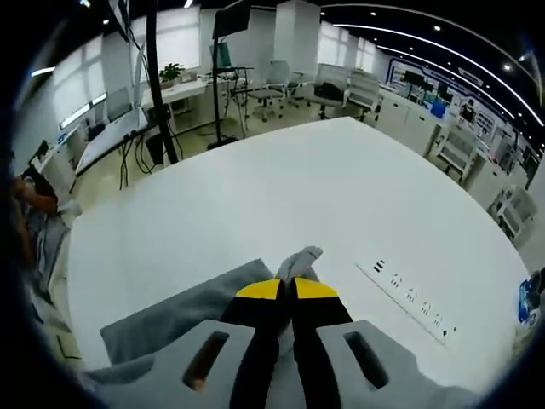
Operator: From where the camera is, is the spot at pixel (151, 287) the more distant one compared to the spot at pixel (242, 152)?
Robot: No
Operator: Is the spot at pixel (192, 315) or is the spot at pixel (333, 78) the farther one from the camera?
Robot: The spot at pixel (333, 78)
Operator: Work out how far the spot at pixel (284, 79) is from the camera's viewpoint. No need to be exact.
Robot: 2.7 meters
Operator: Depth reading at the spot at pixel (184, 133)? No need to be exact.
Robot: 2.5 meters
